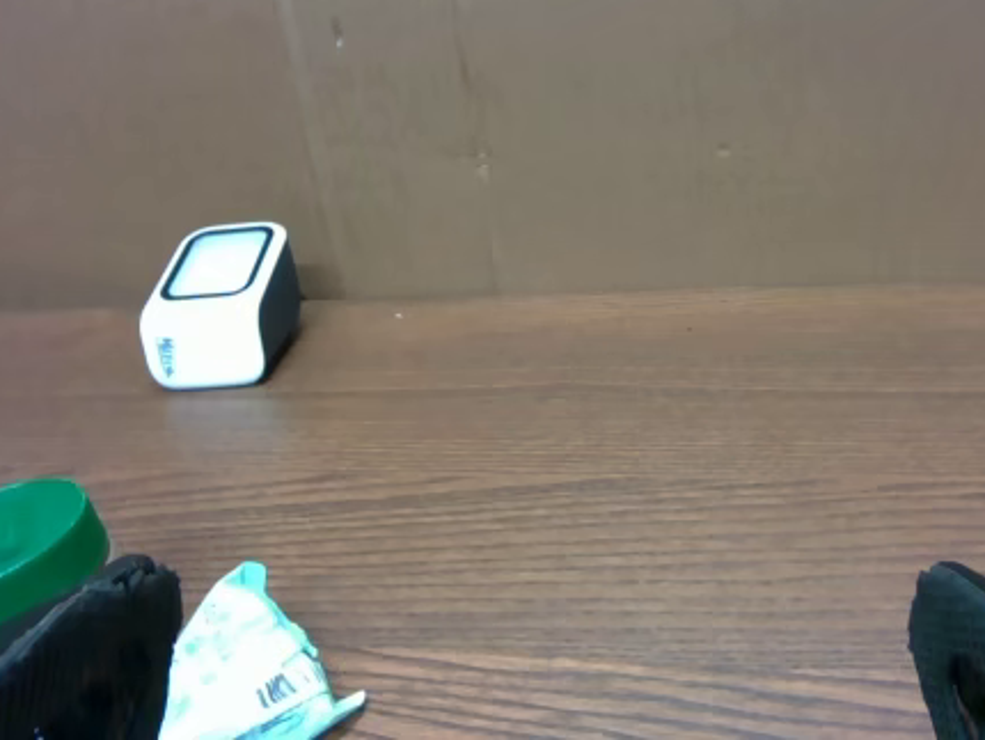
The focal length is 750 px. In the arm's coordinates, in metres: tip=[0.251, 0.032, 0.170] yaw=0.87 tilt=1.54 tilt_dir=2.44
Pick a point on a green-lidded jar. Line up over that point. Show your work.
Green-lidded jar: pixel (12, 546)
Going straight down, the gripper lands: below the image
Error right in the image ≈ -0.215 m
Error up in the image ≈ 0.137 m
Image right, in the arm's axes = (cos(yaw), sin(yaw)) = (cos(0.87), sin(0.87)) = (0.645, 0.764)
Image up, in the arm's axes = (-sin(yaw), cos(yaw)) = (-0.764, 0.645)
Move = error right × image right + error up × image up = -0.215 × (0.645, 0.764) + 0.137 × (-0.764, 0.645) = (-0.243, -0.076) m
New position = tip + move = (0.251, 0.032) + (-0.243, -0.076) = (0.008, -0.044) m
Distance to move = √((-0.243)² + (-0.076)²) = 0.255 m
Lined up before moving (within 0.02 m)? 0.255 ≥ 0.02, so no
